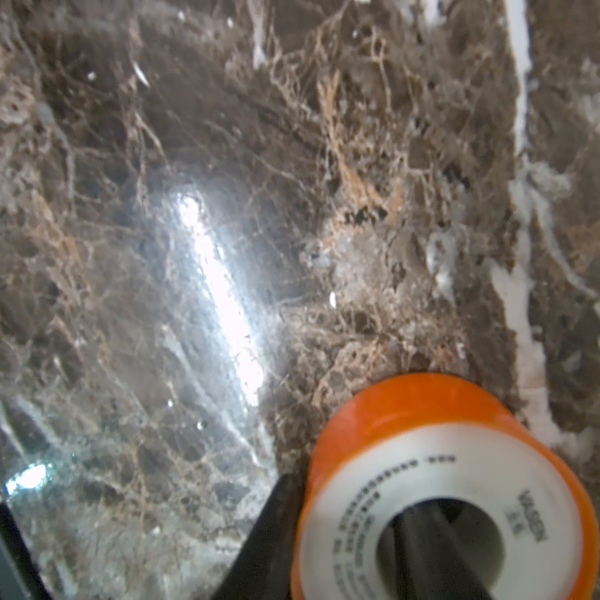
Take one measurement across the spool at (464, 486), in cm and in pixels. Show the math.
True span ~ 6.5 cm
Edges: (307, 486), (582, 486)
Span in pixels = 582 - 307 = 275 px
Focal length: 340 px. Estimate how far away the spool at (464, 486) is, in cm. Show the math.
Depth = focal length * true span / span in pixels = 340 * 6.5 / 275 = 8.0 cm
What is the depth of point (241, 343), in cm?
9.7
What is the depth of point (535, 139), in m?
0.090
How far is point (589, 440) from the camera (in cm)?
10.3
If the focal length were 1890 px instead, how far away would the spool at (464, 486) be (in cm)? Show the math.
Depth = focal length * true span / span in pixels = 1890 * 6.5 / 275 = 44.7 cm
